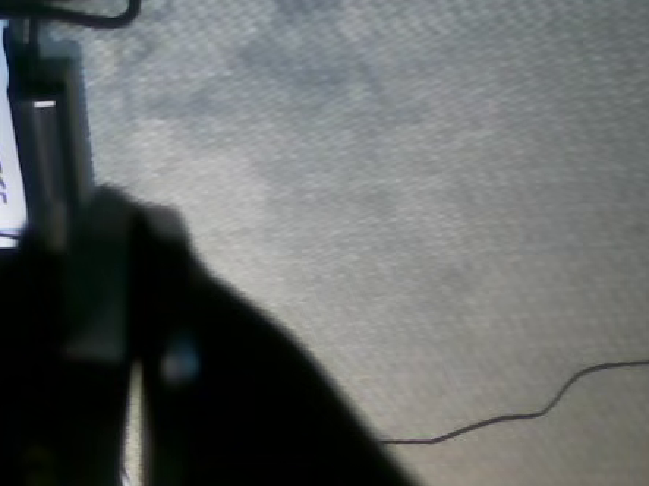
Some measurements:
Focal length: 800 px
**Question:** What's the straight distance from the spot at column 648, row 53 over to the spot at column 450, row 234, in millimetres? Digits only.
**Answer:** 170

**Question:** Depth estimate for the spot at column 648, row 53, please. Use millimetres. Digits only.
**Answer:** 616

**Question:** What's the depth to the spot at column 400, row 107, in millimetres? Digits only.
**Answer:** 597

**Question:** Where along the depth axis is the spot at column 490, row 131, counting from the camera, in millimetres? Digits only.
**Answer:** 620

